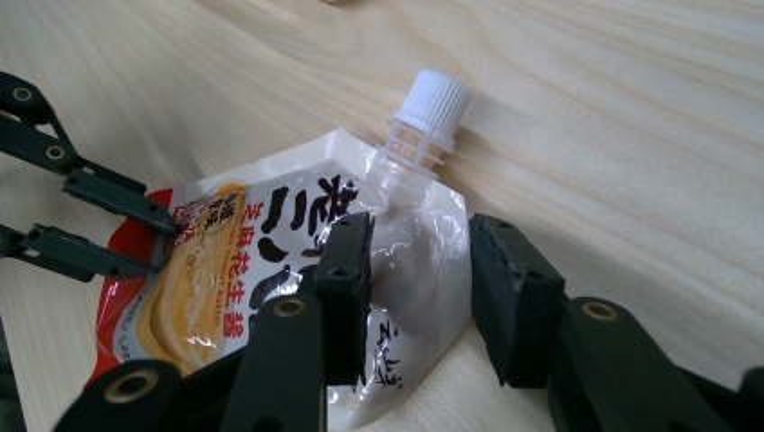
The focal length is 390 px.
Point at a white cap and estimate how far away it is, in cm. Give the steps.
Pixel: (431, 112)
Opposite edges: (423, 131), (455, 80)
Apparent size = √((455 − 423)² + (131 − 80)²) = 60 px
True size ≈ 1.7 cm
Depth = focal length × true size ÷ apparent size = 390 × 1.7 ÷ 60 = 11.1 cm
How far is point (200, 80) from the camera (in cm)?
20.7
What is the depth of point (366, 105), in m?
0.150
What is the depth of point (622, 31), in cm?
11.5
